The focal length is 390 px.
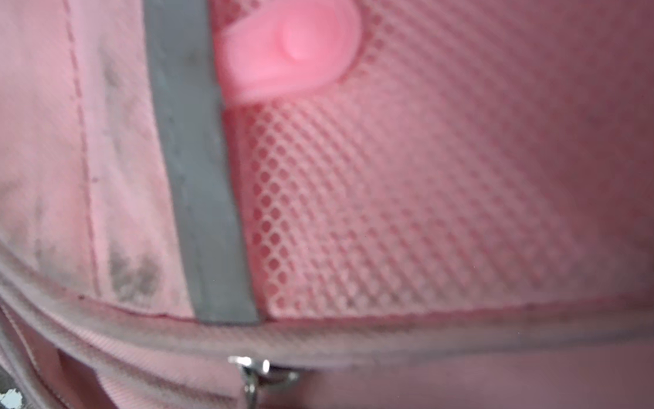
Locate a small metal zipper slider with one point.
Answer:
(252, 378)

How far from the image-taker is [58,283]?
62 millimetres

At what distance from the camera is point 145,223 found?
59 mm

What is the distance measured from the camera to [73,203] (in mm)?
60

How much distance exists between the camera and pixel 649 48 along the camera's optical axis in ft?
0.192

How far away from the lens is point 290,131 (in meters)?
0.058

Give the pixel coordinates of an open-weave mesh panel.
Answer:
(531, 165)

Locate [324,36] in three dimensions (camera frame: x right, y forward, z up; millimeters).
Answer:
(-1, 55, 21)

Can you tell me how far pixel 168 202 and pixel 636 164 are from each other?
0.062 meters

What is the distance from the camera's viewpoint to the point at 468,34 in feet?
0.187

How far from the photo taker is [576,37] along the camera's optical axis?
0.190 ft

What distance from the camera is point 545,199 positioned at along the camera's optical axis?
5.9 centimetres

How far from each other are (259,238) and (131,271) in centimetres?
2.3

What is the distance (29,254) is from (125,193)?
0.023 metres

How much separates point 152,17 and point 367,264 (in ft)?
0.148

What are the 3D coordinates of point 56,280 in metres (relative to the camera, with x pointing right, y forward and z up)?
(-0.048, 0.062, -0.013)

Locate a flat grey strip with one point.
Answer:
(189, 134)
